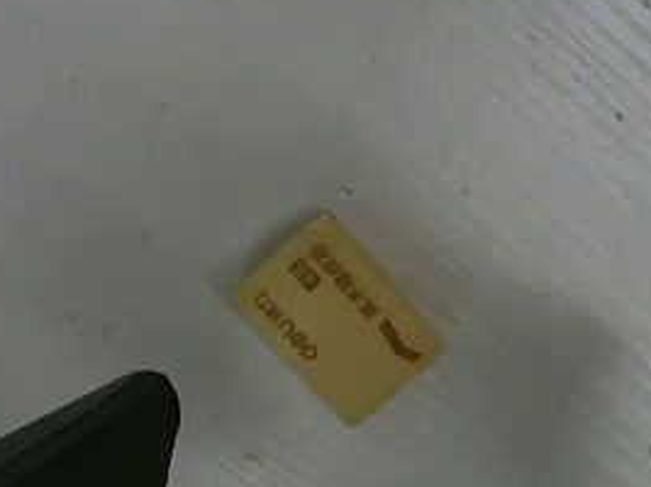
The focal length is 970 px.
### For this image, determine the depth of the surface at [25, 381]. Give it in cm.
19 centimeters

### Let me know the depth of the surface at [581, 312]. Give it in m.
0.17 meters

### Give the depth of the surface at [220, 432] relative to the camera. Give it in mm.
185 millimeters

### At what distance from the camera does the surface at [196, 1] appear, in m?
0.17 meters

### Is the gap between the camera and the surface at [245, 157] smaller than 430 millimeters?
yes

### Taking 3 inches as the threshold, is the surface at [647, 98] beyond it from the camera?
yes

